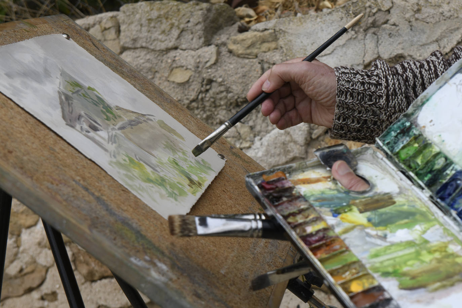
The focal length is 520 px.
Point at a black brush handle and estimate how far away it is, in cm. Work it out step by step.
Location: (266, 95)
Edges: (229, 122), (346, 28)
Size in pixels = sqrt((346 - 229)^2 + (122 - 28)^2) = 150 px
Actual size ≈ 14.4 cm
Depth = focal length * actual size / size in pixels = 520 * 14.4 / 150 = 49.9 cm
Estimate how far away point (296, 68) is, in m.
0.494
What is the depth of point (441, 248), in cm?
34.7
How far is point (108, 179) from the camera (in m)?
0.372
